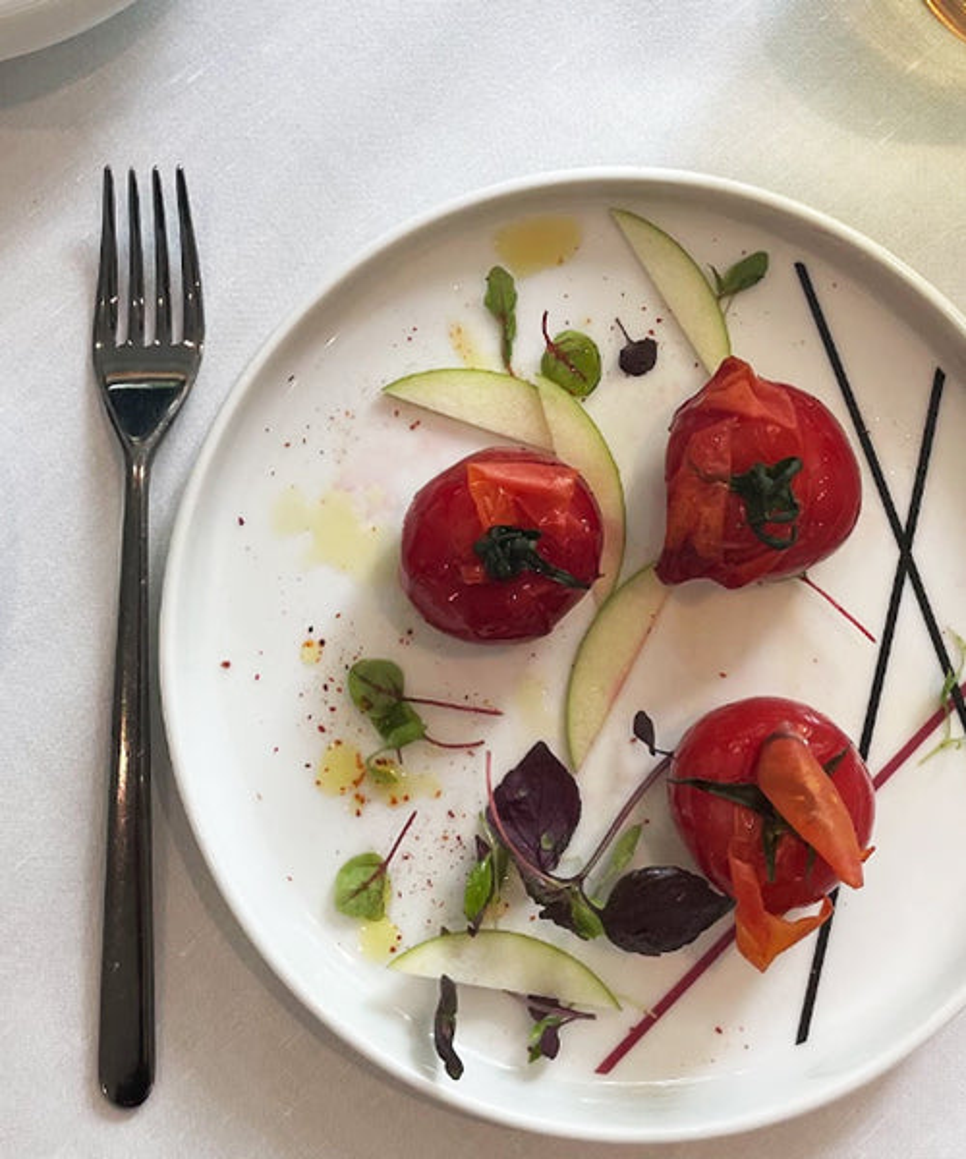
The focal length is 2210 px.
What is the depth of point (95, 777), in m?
0.483
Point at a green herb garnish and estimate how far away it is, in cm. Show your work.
Location: (397, 713)
Edge pixels: (348, 677), (476, 746)
Size in the image = √((476 − 348)² + (746 − 677)²) = 145 px
Physical size ≈ 3.1 cm
Depth = focal length × physical size / size in the image = 2210 × 3.1 / 145 = 47.2 cm
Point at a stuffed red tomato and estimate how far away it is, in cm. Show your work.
Location: (773, 814)
Edge pixels: (754, 698), (793, 943)
Size in the image = √((793 − 754)² + (943 − 698)²) = 248 px
Physical size ≈ 5.2 cm
Depth = focal length × physical size / size in the image = 2210 × 5.2 / 248 = 46.3 cm
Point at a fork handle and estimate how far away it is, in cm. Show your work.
Location: (128, 825)
Edge pixels: (122, 1103), (134, 449)
Size in the image = √((134 − 122)² + (1103 − 449)²) = 654 px
Physical size ≈ 14.1 cm
Depth = focal length × physical size / size in the image = 2210 × 14.1 / 654 = 47.6 cm
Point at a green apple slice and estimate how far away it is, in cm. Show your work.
Location: (507, 966)
Edge pixels: (404, 951), (619, 1003)
Size in the image = √((619 − 404)² + (1003 − 951)²) = 221 px
Physical size ≈ 4.8 cm
Depth = focal length × physical size / size in the image = 2210 × 4.8 / 221 = 48.0 cm
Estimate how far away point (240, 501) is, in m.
0.481
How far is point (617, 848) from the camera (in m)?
0.484
